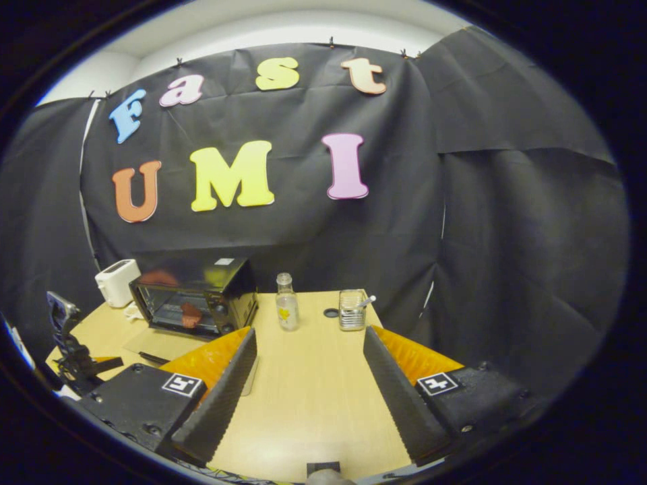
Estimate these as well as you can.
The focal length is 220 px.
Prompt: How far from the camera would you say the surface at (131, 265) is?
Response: 64.6 cm.

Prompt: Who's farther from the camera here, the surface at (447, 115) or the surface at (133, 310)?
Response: Looks like the surface at (447, 115).

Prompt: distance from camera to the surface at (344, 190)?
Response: The surface at (344, 190) sits about 78.6 cm away.

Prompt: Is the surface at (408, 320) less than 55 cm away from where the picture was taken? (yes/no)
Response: No.

